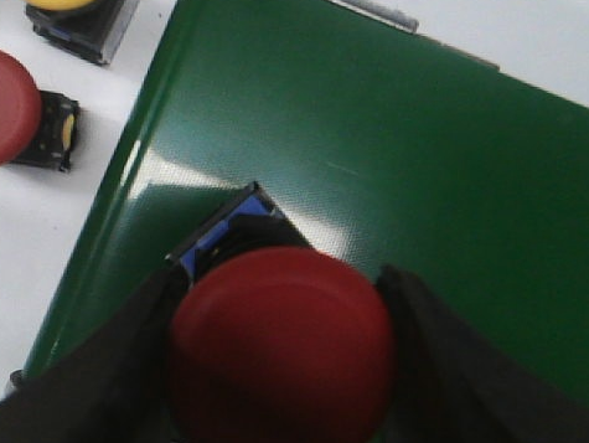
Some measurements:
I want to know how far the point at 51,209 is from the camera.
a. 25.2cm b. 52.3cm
a.
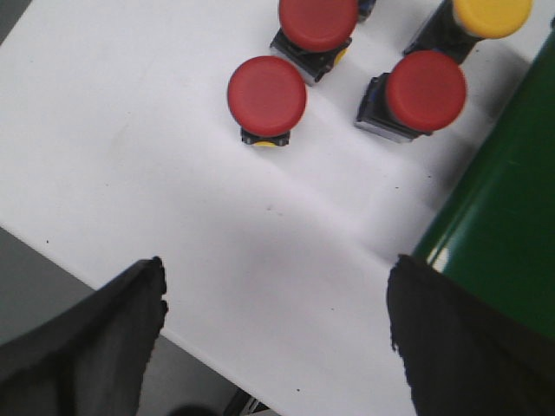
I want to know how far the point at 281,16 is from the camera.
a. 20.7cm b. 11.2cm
a.
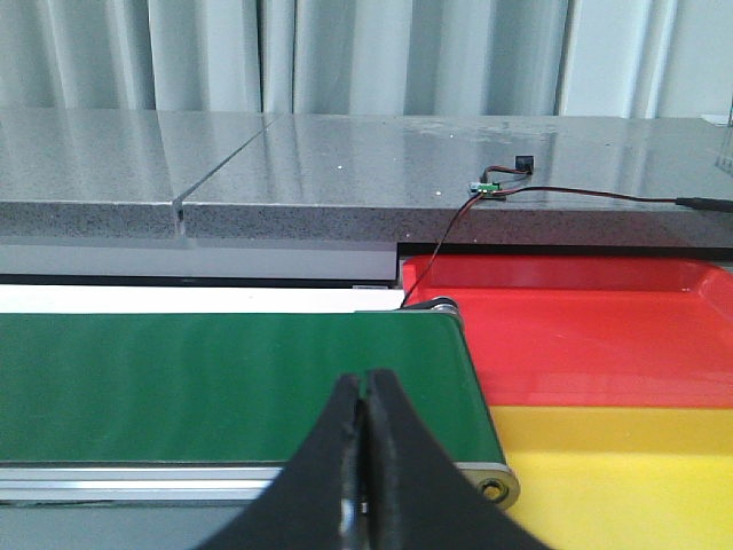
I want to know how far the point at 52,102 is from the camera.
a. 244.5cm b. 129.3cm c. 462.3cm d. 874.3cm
b.
